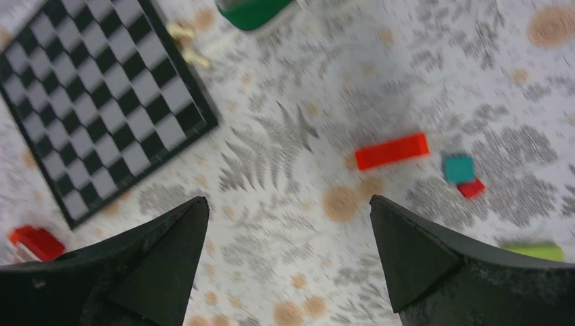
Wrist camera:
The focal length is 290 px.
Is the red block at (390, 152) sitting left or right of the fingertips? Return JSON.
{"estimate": "right"}
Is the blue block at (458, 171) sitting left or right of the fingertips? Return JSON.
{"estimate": "right"}
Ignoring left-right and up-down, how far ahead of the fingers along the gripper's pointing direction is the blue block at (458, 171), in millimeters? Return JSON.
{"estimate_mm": 107}
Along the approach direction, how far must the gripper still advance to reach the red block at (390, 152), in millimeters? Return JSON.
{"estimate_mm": 143}
